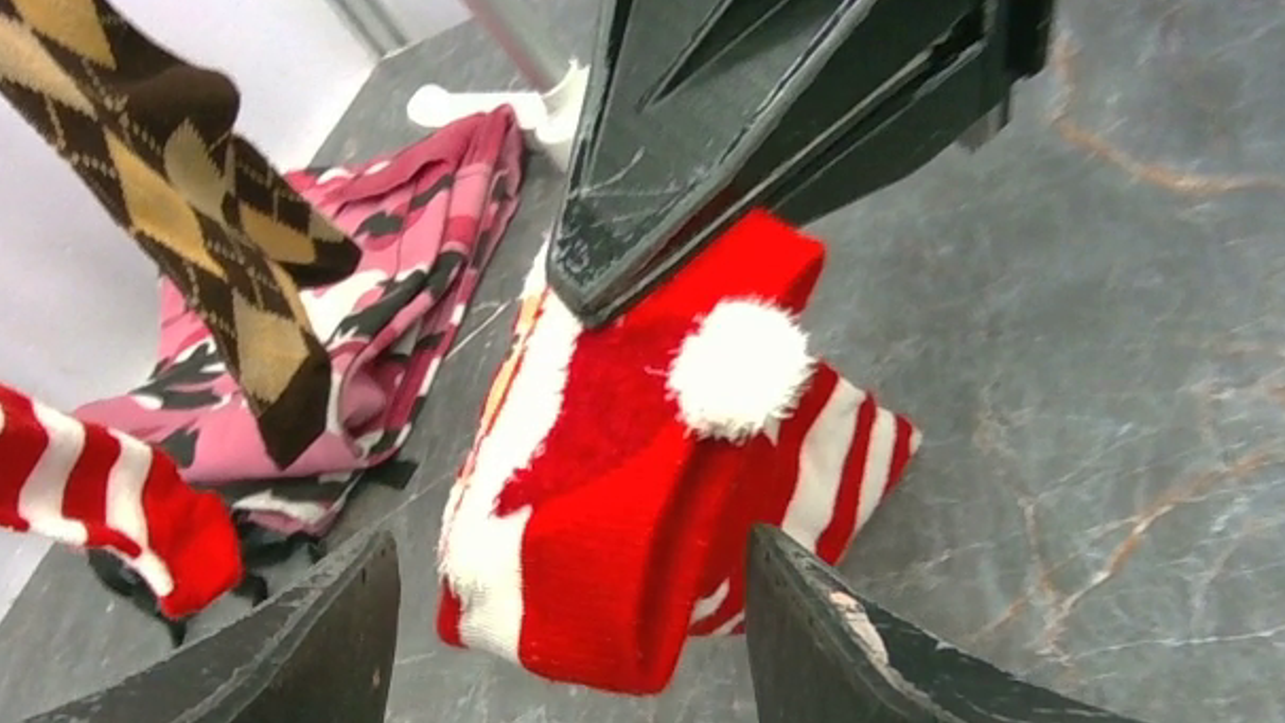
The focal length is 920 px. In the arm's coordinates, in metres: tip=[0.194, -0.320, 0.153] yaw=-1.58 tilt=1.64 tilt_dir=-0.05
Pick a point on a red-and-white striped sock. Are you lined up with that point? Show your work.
Red-and-white striped sock: pixel (64, 482)
Going straight down, the gripper lands at: (570, 548)
Error right in the picture ~ -0.144 m
Error up in the picture ~ 0.067 m
Picture right, in the arm's axes = (cos(yaw), sin(yaw)) = (cos(-1.58), sin(-1.58)) = (-0.009, -1.000)
Picture up, in the arm's axes = (-sin(yaw), cos(yaw)) = (1.000, -0.009)
Move = error right * picture right + error up * picture up = -0.144 * (-0.009, -1.000) + 0.067 * (1.000, -0.009) = (0.068, 0.143) m
Target = tip + move = (0.194, -0.320) + (0.068, 0.143) = (0.262, -0.177) m
Length of the move = sqrt(0.068**2 + 0.143**2) = 0.158 m
Lined up (within 0.02 m)? 0.158 >= 0.02, so no
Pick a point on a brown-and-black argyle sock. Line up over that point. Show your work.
Brown-and-black argyle sock: pixel (134, 111)
Going straight down, the gripper lands at: (570, 548)
Error right in the picture ~ -0.141 m
Error up in the picture ~ 0.207 m
Picture right, in the arm's axes = (cos(yaw), sin(yaw)) = (cos(-1.58), sin(-1.58)) = (-0.009, -1.000)
Picture up, in the arm's axes = (-sin(yaw), cos(yaw)) = (1.000, -0.009)
Move = error right * picture right + error up * picture up = -0.141 * (-0.009, -1.000) + 0.207 * (1.000, -0.009) = (0.208, 0.139) m
Target = tip + move = (0.194, -0.320) + (0.208, 0.139) = (0.402, -0.181) m
Length of the move = sqrt(0.208**2 + 0.139**2) = 0.250 m
Lined up already (within 0.02 m)? 0.250 >= 0.02, so no
